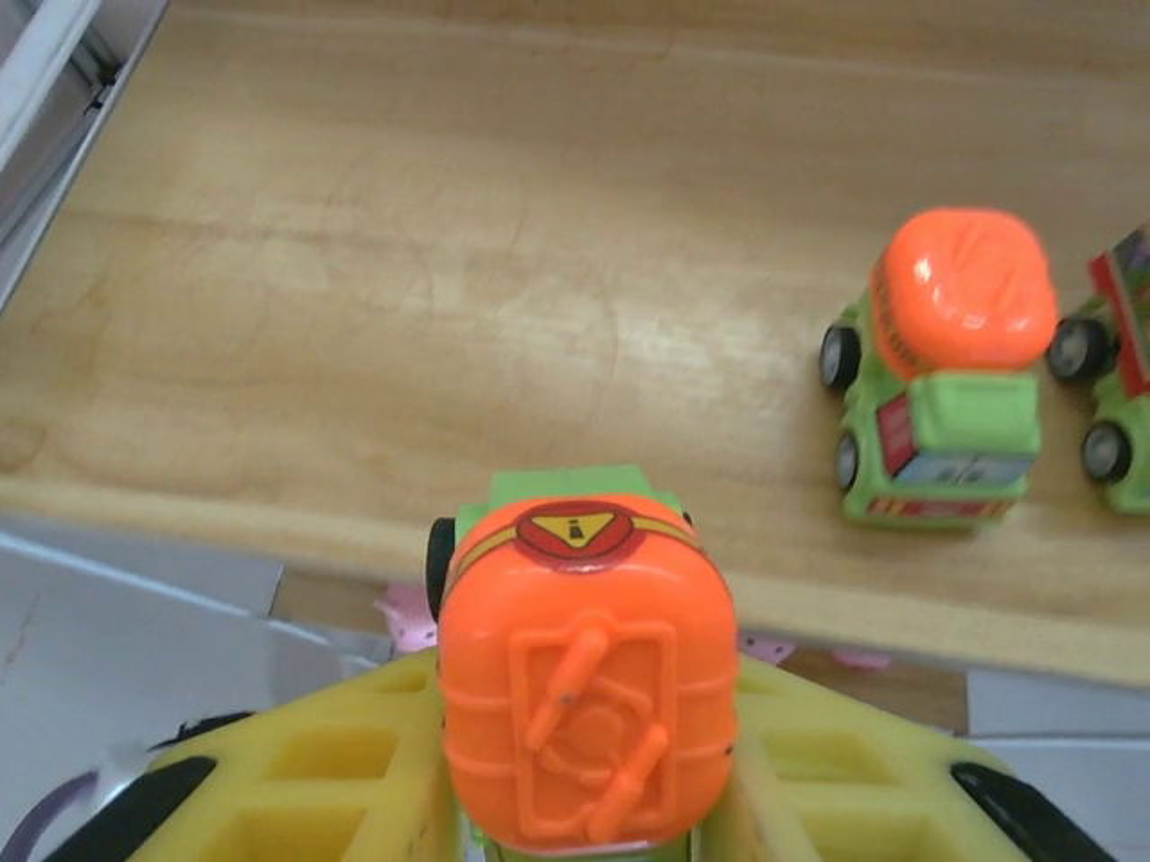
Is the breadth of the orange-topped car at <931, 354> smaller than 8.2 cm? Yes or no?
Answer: Yes
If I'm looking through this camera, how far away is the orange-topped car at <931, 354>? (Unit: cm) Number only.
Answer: 11.4
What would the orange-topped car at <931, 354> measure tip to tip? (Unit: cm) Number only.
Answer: 5.5
